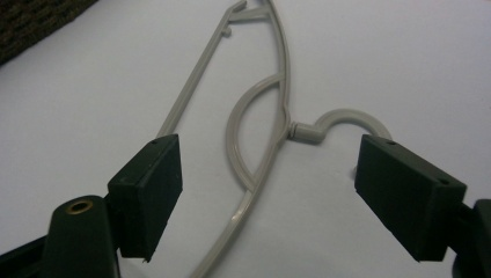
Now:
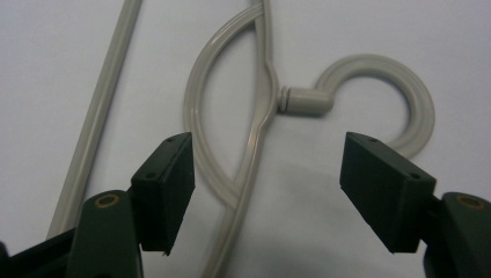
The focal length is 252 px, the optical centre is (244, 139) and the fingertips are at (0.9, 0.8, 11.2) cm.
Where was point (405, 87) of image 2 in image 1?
[376, 132]
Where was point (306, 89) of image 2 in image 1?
[308, 125]
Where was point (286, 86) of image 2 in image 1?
[295, 121]
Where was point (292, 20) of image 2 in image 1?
[303, 84]
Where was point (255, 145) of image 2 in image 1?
[270, 153]
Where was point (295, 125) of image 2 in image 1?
[299, 148]
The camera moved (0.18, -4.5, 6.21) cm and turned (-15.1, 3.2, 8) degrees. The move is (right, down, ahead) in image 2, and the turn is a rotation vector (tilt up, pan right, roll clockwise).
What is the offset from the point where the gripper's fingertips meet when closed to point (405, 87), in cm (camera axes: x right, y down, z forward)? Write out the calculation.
Same point in image 1: (376, 132)
Lens distortion: small
Corrected for the turn = (376, 132) rotated by (15.1, -3.2, -8) degrees = (358, 47)
Parallax in x = 358 - 405 = -47 px
Pixels from centre = 358 - 244 = 114 px
Depth = (focal length × move right - pixels from centre × move ahead) / parallax = (252 × 0.18 - 114 × 6.21) / (-47) = (45.36 - 707.94) / (-47) = -662.58 / (-47) = 14.1 cm
Right of the camera = (x - centre x) × depth / focal length = (405 - 244) × 14.1 / 252 = 9.0 cm
Down from the camera = (y - centre y) × depth / focal length = (87 - 139) × 14.1 / 252 = -2.9 cm
Offset = (right, down, depth) - fingertips = (9.0, -2.9, 14.1) - (0.9, 0.8, 11.2) = (8.1, -3.7, 2.9) cm
Between the fingers? no
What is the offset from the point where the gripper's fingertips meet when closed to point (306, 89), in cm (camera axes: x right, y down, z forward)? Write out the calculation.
Same point in image 1: (308, 125)
Lens distortion: small
Corrected for the turn = (308, 125) rotated by (15.1, -3.2, -8) degrees = (289, 48)
Parallax in y = 48 - 89 = -41 px
Pixels from centre = 48 - 139 = -91 px
Depth = (focal length × move down - pixels from centre × move ahead) / parallax = (252 × (-4.5) - (-91) × 6.21) / (-41) = (-1134 - (-565.11)) / (-41) = -568.89 / (-41) = 13.9 cm
Right of the camera = (x - centre x) × depth / focal length = (306 - 244) × 13.9 / 252 = 3.4 cm
Down from the camera = (y - centre y) × depth / focal length = (89 - 139) × 13.9 / 252 = -2.8 cm
Offset = (right, down, depth) - fingertips = (3.4, -2.8, 13.9) - (0.9, 0.8, 11.2) = (2.5, -3.6, 2.7) cm
Between the fingers? no
